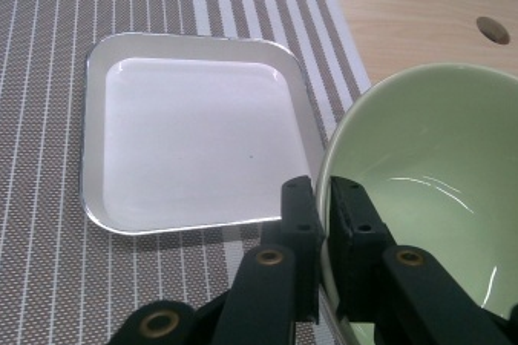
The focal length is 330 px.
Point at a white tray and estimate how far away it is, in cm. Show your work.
Location: (201, 124)
Endpoints: (85, 134), (318, 134)
Apparent span = 318 − 85 = 233 px
Real span ≈ 15.5 cm
Distance from the camera = focal length × real span ÷ apparent span = 330 × 15.5 ÷ 233 = 22.0 cm
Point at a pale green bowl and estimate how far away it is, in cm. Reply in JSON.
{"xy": [480, 164], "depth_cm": 17.4}
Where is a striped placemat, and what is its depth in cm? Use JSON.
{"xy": [62, 276], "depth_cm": 17.4}
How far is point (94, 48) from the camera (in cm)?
21.9
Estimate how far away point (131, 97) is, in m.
0.229
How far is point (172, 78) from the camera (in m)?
0.245
